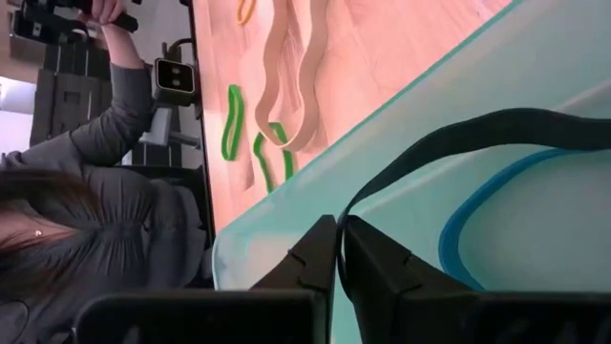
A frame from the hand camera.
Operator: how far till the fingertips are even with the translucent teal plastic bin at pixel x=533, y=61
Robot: About 0.031 meters.
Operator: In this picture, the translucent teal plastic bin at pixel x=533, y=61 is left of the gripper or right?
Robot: Right.
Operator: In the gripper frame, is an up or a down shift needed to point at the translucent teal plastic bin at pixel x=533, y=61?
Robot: Up.
